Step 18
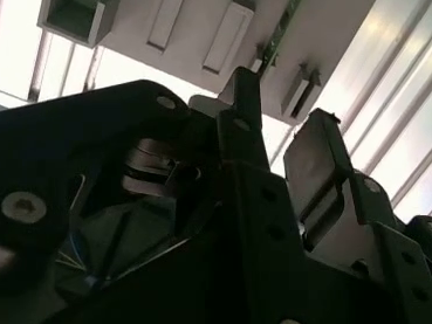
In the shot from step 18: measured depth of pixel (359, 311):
0.085 m.
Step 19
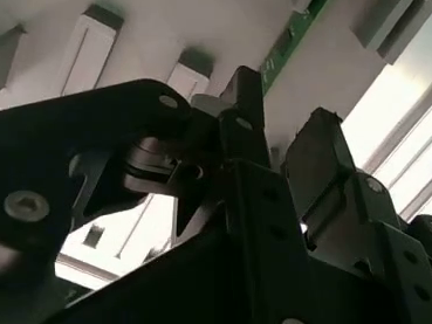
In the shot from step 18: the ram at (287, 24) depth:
0.316 m.
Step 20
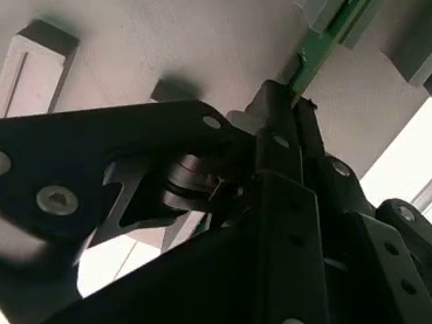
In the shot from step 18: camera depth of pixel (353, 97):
0.353 m.
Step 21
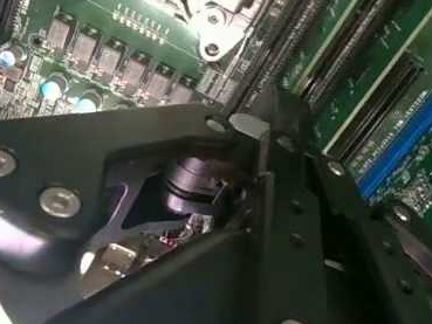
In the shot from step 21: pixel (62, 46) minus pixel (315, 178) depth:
0.052 m.
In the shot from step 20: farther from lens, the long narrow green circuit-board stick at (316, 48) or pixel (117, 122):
The long narrow green circuit-board stick at (316, 48).
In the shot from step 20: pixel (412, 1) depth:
0.145 m.
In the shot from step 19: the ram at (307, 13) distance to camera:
0.192 m.
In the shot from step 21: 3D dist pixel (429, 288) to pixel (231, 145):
0.059 m.
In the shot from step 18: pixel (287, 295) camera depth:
0.072 m.
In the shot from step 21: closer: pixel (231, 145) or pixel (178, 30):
Pixel (231, 145).
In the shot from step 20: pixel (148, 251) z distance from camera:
0.225 m.
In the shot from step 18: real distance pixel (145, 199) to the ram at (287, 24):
0.237 m.
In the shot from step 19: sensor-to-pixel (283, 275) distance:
0.075 m.
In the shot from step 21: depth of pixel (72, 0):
0.175 m.
